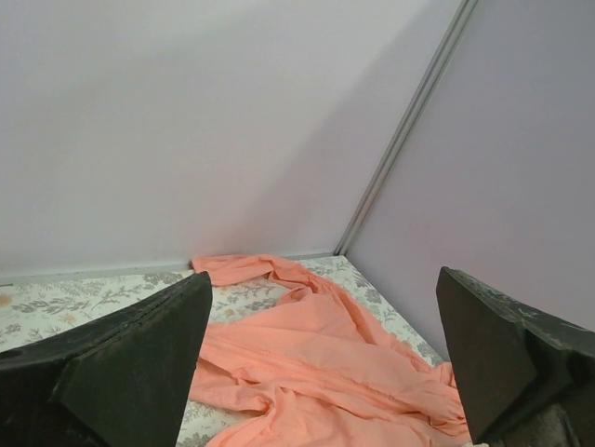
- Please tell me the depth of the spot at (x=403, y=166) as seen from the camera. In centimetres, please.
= 106.9
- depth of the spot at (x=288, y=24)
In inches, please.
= 28.4
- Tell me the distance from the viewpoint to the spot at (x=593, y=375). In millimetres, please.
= 58
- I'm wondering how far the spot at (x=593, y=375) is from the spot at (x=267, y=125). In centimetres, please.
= 80.8
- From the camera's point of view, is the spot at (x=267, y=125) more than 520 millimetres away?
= Yes
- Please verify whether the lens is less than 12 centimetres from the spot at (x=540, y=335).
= Yes
